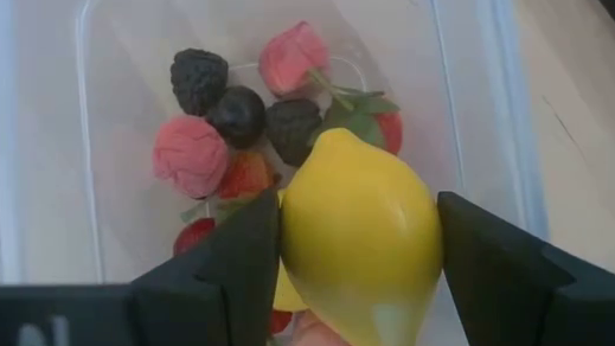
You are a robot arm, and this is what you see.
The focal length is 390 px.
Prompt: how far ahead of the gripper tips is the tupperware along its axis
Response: 62 mm.

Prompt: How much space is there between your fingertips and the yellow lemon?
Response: 19 mm.

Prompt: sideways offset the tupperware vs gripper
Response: Left: 141 mm.

